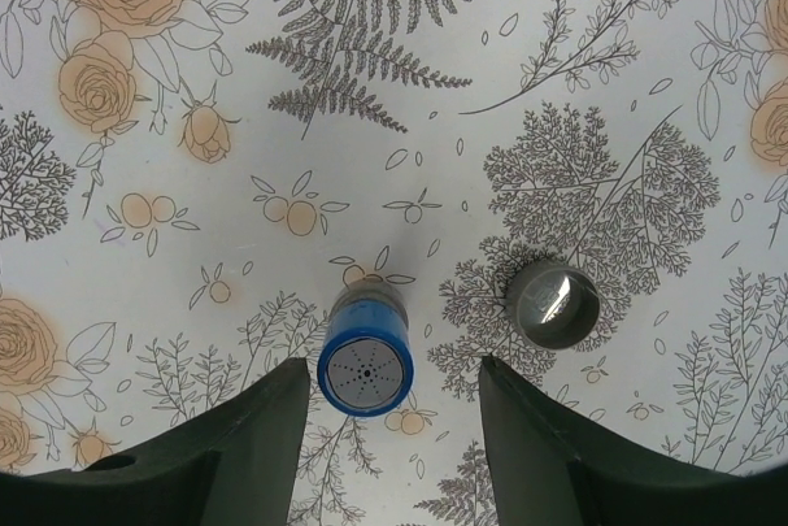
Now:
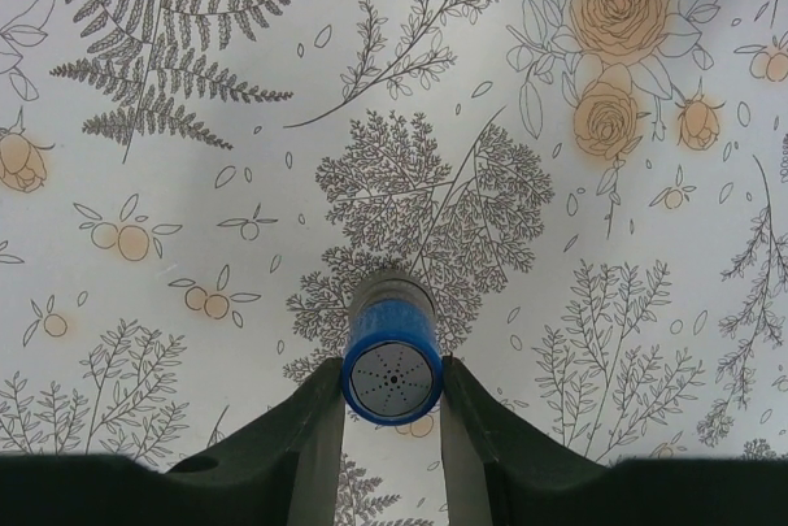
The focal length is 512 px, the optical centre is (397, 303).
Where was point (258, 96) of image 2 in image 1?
[438, 82]
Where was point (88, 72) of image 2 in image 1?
[281, 50]
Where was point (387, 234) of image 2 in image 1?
[546, 227]
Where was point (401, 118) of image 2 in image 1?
[575, 112]
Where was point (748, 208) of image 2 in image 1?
out of view
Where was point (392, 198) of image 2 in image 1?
[556, 191]
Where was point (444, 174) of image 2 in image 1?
[611, 171]
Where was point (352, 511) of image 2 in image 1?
[474, 498]
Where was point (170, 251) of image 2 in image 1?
[335, 228]
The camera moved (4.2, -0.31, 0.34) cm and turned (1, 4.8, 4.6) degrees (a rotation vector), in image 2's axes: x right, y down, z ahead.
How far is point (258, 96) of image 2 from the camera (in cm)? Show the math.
In image 1: (438, 82)
Lens distortion: small
With the camera's turn undone = (438, 82) rotated by (-1, -4.8, -4.6) degrees = (378, 92)
Disparity in x = 378 - 258 = 120 px
Pixels from centre = 378 - 397 = -19 px
Depth = (focal length * move right - pixels from centre * move ahead) / disparity = (512 * 4.2 - (-19) * 0.34) / 120 = (2150.4 - (-6.46)) / 120 = 2156.86 / 120 = 18.0 cm
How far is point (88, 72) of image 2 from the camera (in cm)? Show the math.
In image 1: (281, 50)
Lens distortion: small
With the camera's turn undone = (281, 50) rotated by (-1, -4.8, -4.6) degrees = (216, 67)
Disparity in x = 216 - 88 = 128 px
Pixels from centre = 216 - 397 = -181 px
Depth = (focal length * move right - pixels from centre * move ahead) / disparity = (512 * 4.2 - (-181) * 0.34) / 128 = (2150.4 - (-61.54)) / 128 = 2211.94 / 128 = 17.3 cm
